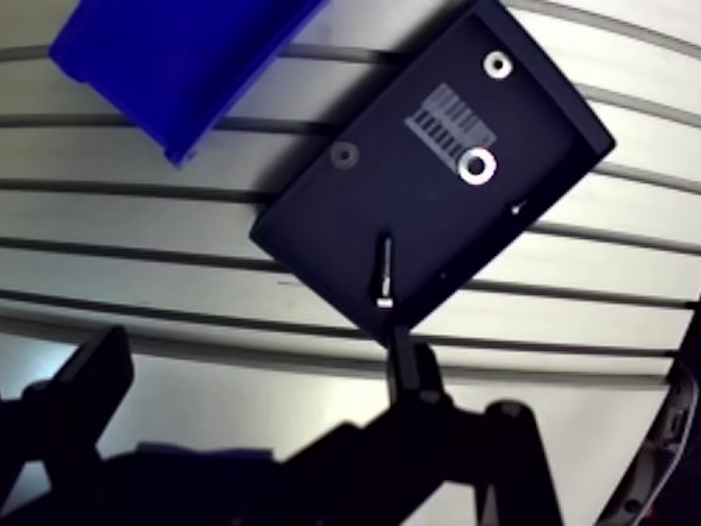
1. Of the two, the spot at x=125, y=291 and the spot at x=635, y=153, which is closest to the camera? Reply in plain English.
The spot at x=635, y=153 is closest.
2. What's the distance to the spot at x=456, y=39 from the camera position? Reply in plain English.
I'd say 30.2 centimetres.
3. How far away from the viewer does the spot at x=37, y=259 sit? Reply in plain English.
About 37.6 centimetres.
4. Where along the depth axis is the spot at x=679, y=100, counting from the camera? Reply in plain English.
31.5 centimetres or so.
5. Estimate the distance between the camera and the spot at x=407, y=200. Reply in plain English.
34.8 centimetres.
